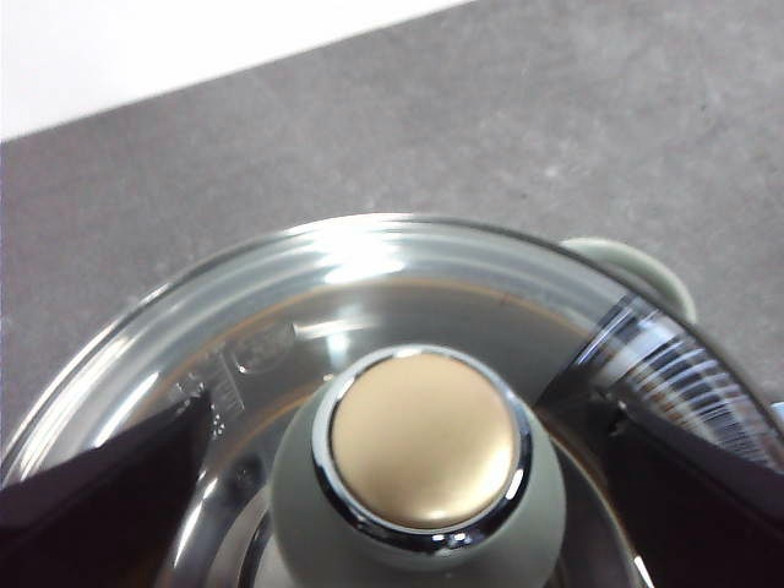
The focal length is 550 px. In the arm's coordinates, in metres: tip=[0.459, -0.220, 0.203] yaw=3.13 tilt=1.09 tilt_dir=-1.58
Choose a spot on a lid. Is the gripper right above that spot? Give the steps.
Lid: at (282, 311)
Going straight down, the gripper lands at: (401, 407)
Gap right in the image ≈ -0.047 m
Gap up in the image ≈ 0.070 m
Image right, in the arm's axes = (cos(yaw), sin(yaw)) = (cos(3.13), sin(3.13)) = (-1.000, 0.012)
Image up, in the arm's axes = (-sin(yaw), cos(yaw)) = (-0.012, -1.000)
Move = gap right · image right + gap up · image up = -0.047 · (-1.000, 0.012) + 0.070 · (-0.012, -1.000) = (0.046, -0.071) m
Target = tip + move = (0.459, -0.220) + (0.046, -0.071) = (0.505, -0.291) m
Distance to move = √(0.046² + (-0.071)²) = 0.085 m
Lined up (within 0.02 m)? 0.085 ≥ 0.02, so no
